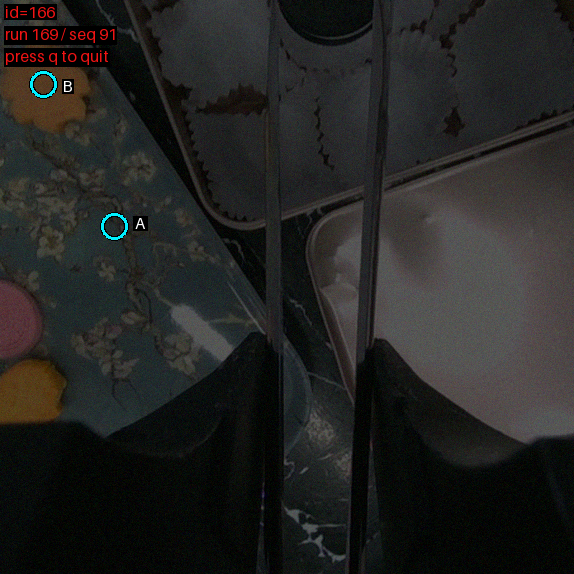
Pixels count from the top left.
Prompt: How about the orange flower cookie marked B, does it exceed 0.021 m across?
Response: Yep.

